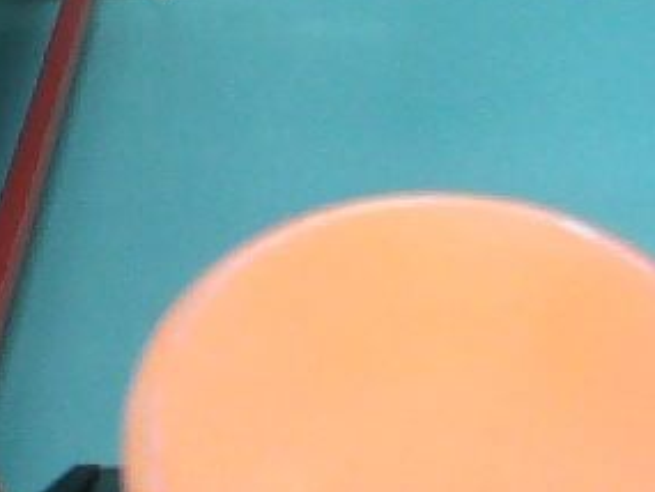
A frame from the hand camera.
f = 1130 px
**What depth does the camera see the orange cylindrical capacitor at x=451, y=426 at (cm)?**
Around 9.4 cm

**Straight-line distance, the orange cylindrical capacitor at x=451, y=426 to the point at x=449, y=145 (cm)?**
Around 169.5 cm

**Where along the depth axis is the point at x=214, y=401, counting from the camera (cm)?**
Around 9.4 cm

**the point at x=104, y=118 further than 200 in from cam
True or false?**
False

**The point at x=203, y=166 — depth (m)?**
Around 1.744 m

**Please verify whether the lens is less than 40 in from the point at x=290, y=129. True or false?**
False

